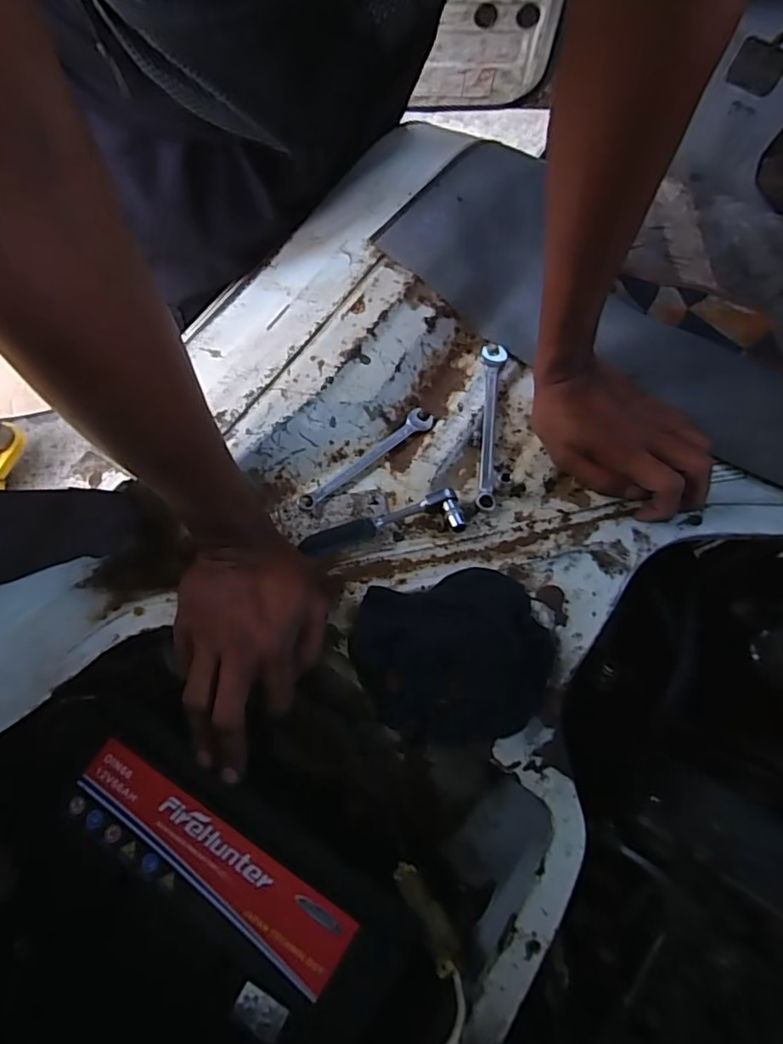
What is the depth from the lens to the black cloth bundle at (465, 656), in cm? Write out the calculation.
Opposite edges: (348, 652), (557, 652)
Real span across the line of sight ~ 15.8 cm
Span in the image = 557 - 348 = 209 px
Focal length ~ 580 px
Distance from the camera = focal length * real span / span in the image = 580 * 15.8 / 209 = 43.8 cm
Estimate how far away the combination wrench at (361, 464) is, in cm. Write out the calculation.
Opposite edges: (298, 504), (430, 413)
Real span across the line of sight ~ 13.7 cm
Span in the image = sqrt((430 - 298)**2 + (504 - 413)**2) = 160 px
Distance from the camera = focal length * real span / span in the image = 580 * 13.7 / 160 = 49.7 cm
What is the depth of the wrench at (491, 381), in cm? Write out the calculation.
Opposite edges: (495, 344), (487, 511)
Real span across the line of sight ~ 14.6 cm
Span in the image = sqrt((495 - 487)**2 + (511 - 344)**2) = 167 px
Distance from the camera = focal length * real span / span in the image = 580 * 14.6 / 167 = 50.7 cm
